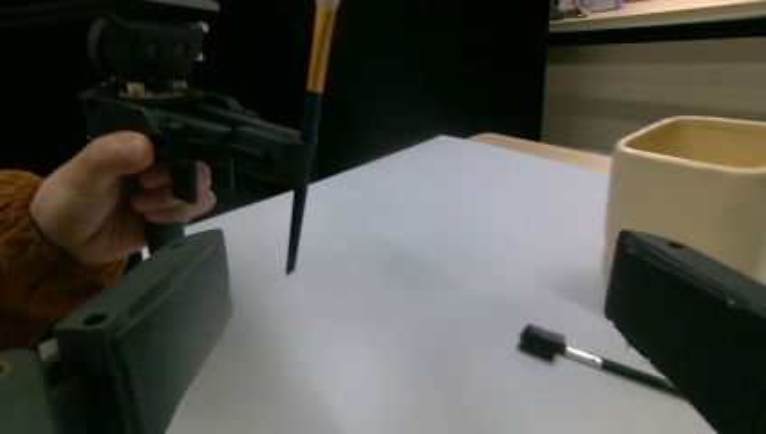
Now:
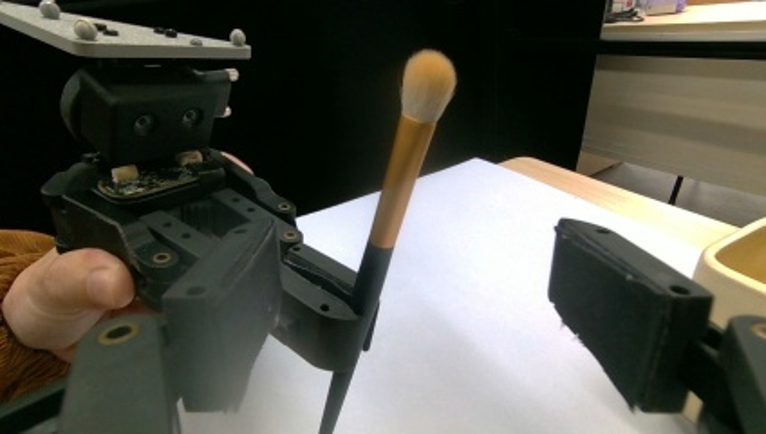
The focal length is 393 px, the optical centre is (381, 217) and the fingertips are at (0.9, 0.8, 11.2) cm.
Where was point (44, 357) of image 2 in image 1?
[62, 254]
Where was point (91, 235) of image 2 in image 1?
[117, 123]
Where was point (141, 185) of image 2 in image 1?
[148, 94]
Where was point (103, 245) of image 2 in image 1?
[128, 126]
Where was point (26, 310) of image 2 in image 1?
[58, 197]
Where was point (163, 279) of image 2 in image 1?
[178, 136]
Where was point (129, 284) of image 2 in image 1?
[151, 148]
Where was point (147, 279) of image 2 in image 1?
[166, 139]
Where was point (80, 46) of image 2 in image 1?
out of view
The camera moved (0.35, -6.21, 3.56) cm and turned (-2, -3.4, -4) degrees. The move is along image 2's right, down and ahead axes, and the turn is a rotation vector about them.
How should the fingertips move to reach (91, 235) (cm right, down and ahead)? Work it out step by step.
Same point in image 1: (117, 123)
Lens distortion: small
Corrected for the turn = (117, 123) rotated by (2, 3.4, 4) degrees = (155, 95)
Parallax in y = 95 − 235 = -140 px
Pixels from centre = 95 − 217 = -122 px
Depth = (focal length × move down − pixels from centre × move ahead) ÷ parallax = (393 × (-6.21) − (-122) × 3.56) ÷ (-140) = (-2440.53 − (-434.32)) ÷ (-140) = -2006.21 ÷ (-140) = 14.3 cm
Right of the camera ≈ -10.7 cm
Down from the camera ≈ 0.7 cm
Offset = (right, down, depth) − fingertips = (-10.7, 0.7, 14.3) − (0.9, 0.8, 11.2) = (-11.6, -0.1, 3.1) cm
Between the fingers? no
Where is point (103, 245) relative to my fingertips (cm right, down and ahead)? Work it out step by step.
Same point in image 1: (128, 126)
Lens distortion: small
Corrected for the turn = (128, 126) rotated by (2, 3.4, 4) degrees = (165, 99)
Parallax in y = 99 − 245 = -146 px
Pixels from centre = 99 − 217 = -118 px
Depth = (focal length × move down − pixels from centre × move ahead) ÷ parallax = (393 × (-6.21) − (-118) × 3.56) ÷ (-146) = (-2440.53 − (-420.08)) ÷ (-146) = -2020.45 ÷ (-146) = 13.8 cm
Right of the camera = (x − centre x) × depth ÷ focal length = (103 − 381) × 13.8 ÷ 393 = -9.8 cm
Down from the camera = (y − centre y) × depth ÷ focal length = (245 − 217) × 13.8 ÷ 393 = 1.0 cm
Offset = (right, down, depth) − fingertips = (-9.8, 1.0, 13.8) − (0.9, 0.8, 11.2) = (-10.7, 0.2, 2.6) cm
Between the fingers? no
